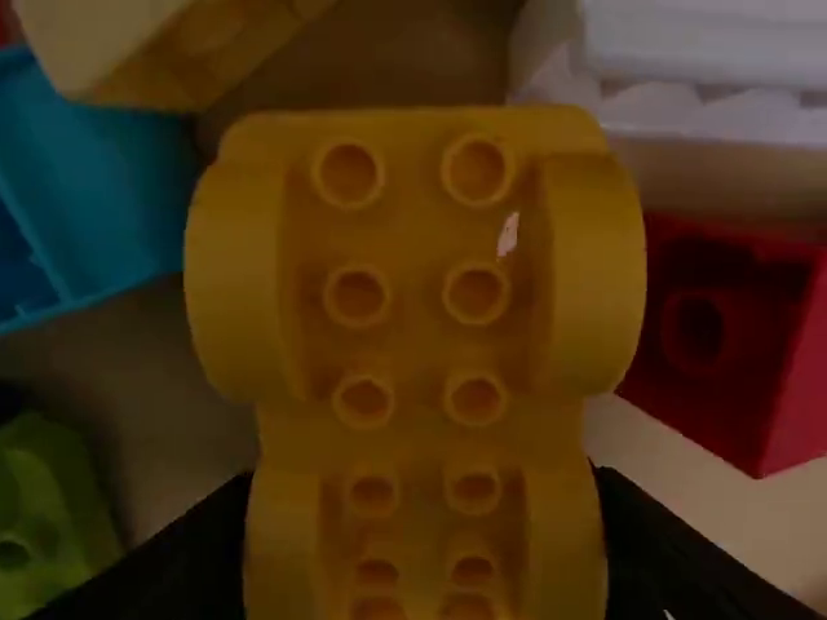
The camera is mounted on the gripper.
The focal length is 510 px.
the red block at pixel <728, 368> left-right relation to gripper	right
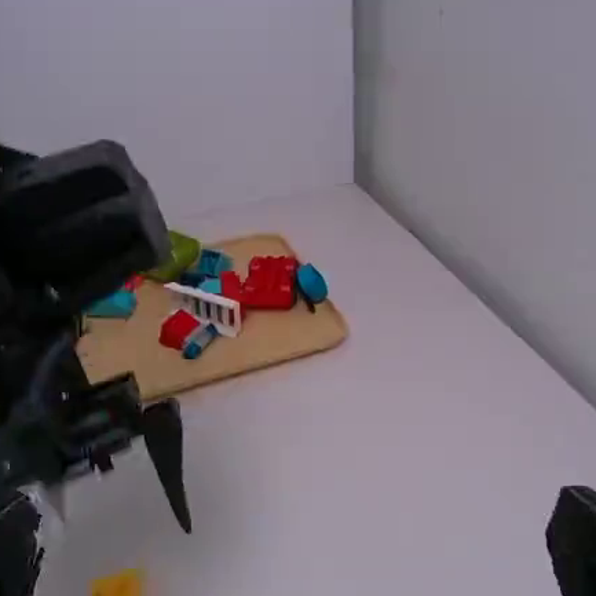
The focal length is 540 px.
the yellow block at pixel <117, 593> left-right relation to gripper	left
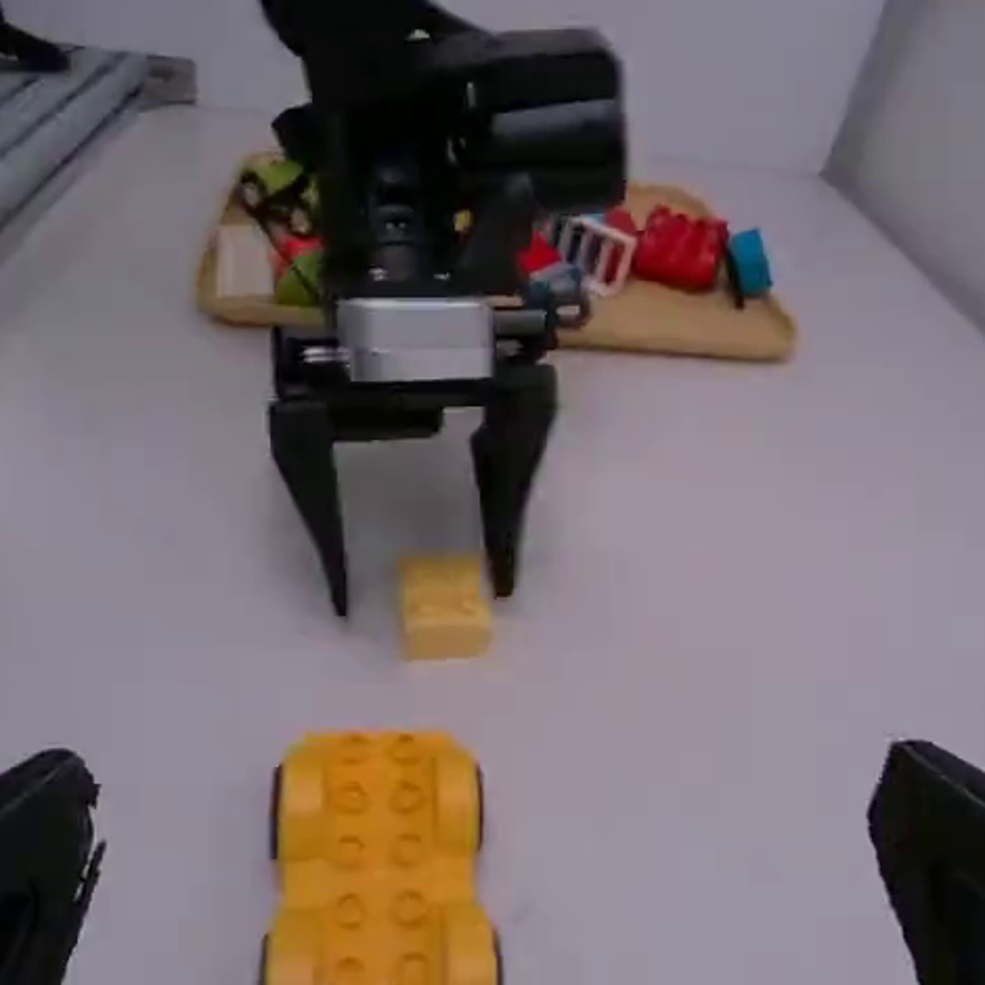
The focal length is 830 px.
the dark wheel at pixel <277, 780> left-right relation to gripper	left
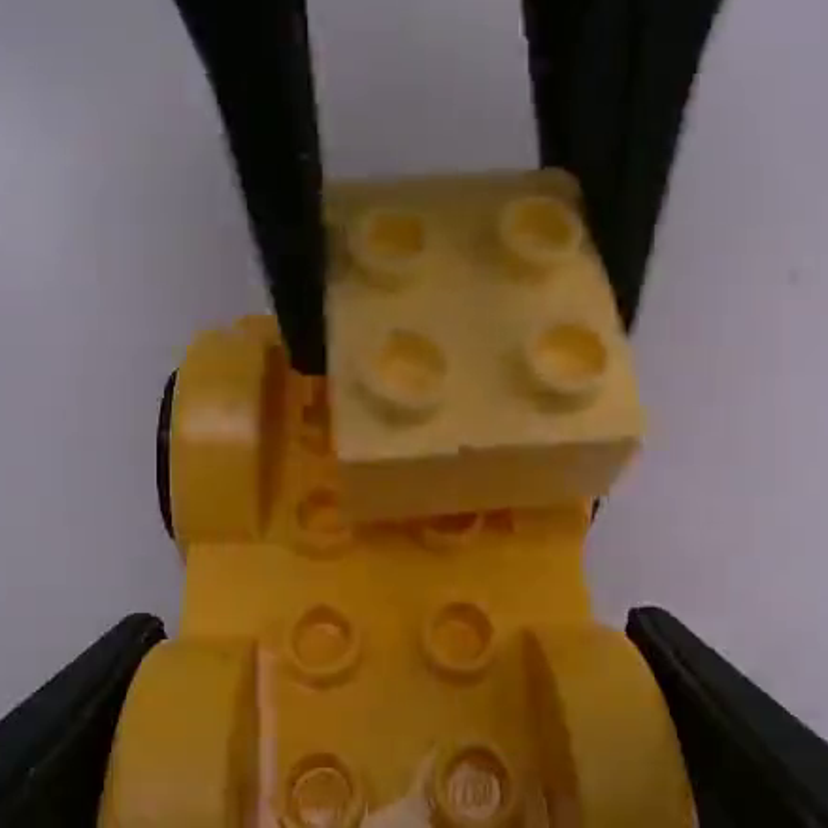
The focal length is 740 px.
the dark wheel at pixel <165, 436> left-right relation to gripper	left
